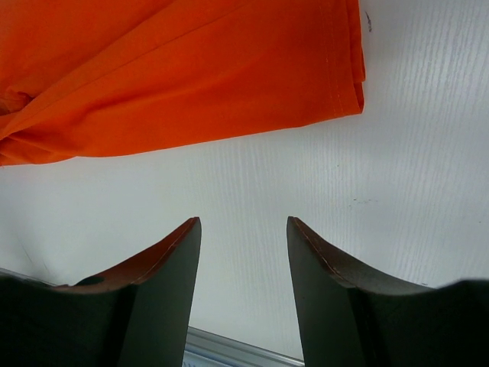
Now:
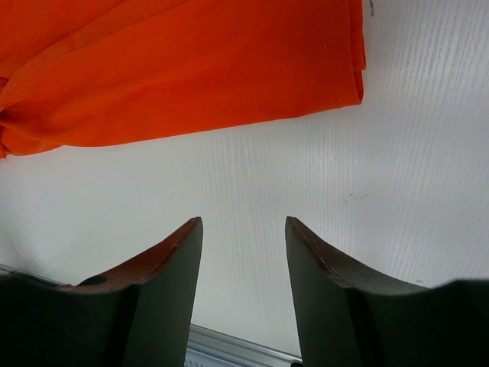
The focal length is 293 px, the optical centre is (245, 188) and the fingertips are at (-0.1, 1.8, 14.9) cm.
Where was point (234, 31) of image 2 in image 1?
[242, 50]
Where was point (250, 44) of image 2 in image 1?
[257, 61]
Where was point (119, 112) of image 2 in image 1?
[131, 124]
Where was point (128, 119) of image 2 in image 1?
[140, 131]
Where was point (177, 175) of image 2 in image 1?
[187, 182]
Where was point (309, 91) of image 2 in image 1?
[312, 102]
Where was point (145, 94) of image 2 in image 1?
[156, 107]
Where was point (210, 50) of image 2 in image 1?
[220, 67]
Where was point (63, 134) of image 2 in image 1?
[76, 145]
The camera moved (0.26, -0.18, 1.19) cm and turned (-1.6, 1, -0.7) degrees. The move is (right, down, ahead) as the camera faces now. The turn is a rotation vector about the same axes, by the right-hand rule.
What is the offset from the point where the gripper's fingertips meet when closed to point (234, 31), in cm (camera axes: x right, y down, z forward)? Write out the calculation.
In image 1: (242, 50)
Lens distortion: small
With the camera's turn undone = (242, 50) rotated by (1.6, -1, 0.7) degrees = (239, 40)
Disparity in y = 40 - 31 = 9 px, too small to triangulate
Estimated depth ≈ 21.7 cm
Right of the camera = (x - centre x) × depth / focal length = (234 - 245) × 21.7 / 293 = -0.8 cm
Down from the camera = (y - centre y) × depth / focal length = (31 - 188) × 21.7 / 293 = -11.6 cm
From the fingertips = (right, down, depth) - fingertips = (-0.8, -11.6, 21.7) - (-0.1, 1.8, 14.9) = (-0.7, -13.4, 6.8) cm
Between the fingers? no
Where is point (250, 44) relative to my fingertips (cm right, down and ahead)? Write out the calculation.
In image 1: (257, 61)
Lens distortion: small
With the camera's turn undone = (257, 61) rotated by (1.6, -1, 0.7) degrees = (254, 51)
Disparity in y = 51 - 44 = 7 px, too small to triangulate
Estimated depth ≈ 21.9 cm
Right of the camera = (x - centre x) × depth / focal length = (250 - 245) × 21.9 / 293 = 0.4 cm
Down from the camera = (y - centre y) × depth / focal length = (44 - 188) × 21.9 / 293 = -10.8 cm
From the fingertips = (right, down, depth) - fingertips = (0.4, -10.8, 21.9) - (-0.1, 1.8, 14.9) = (0.5, -12.6, 7.0) cm
Between the fingers? no
